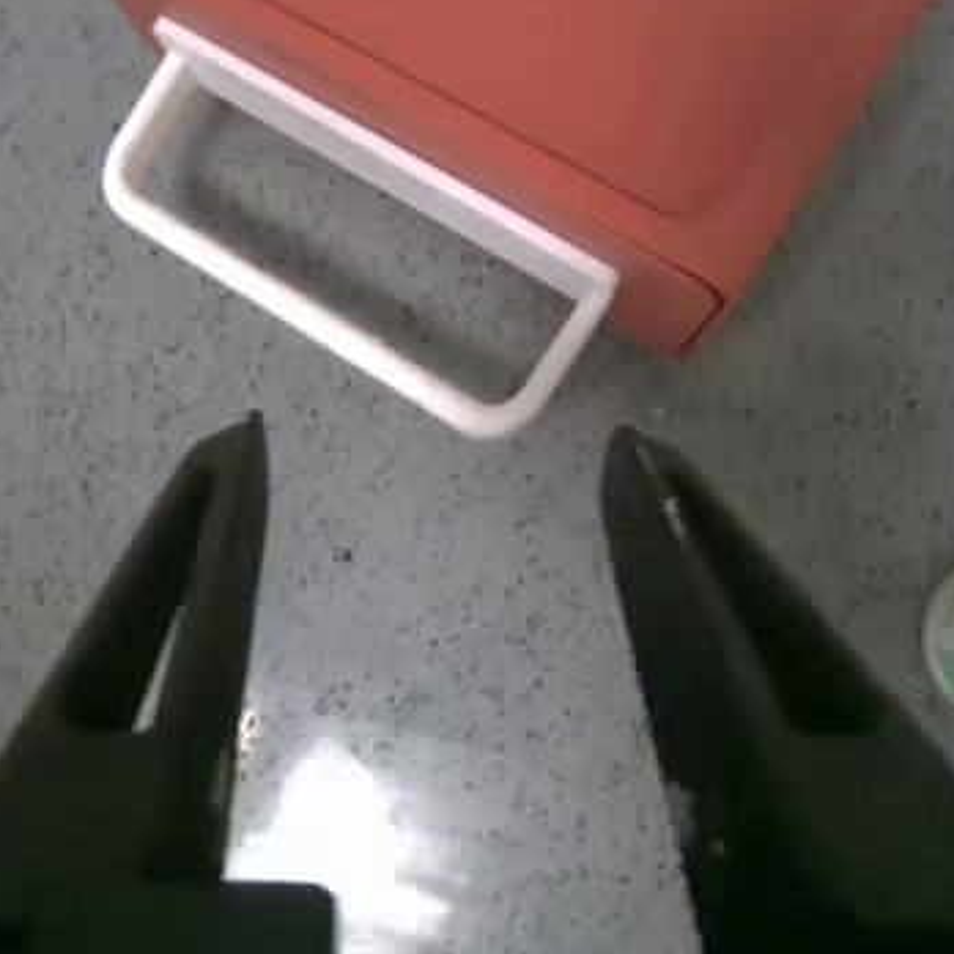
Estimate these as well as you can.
the handle at (x=198, y=69) width, estimated - 5.5cm
the handle at (x=198, y=69) length estimate - 14.8cm
the handle at (x=198, y=69) camera distance - 25.9cm
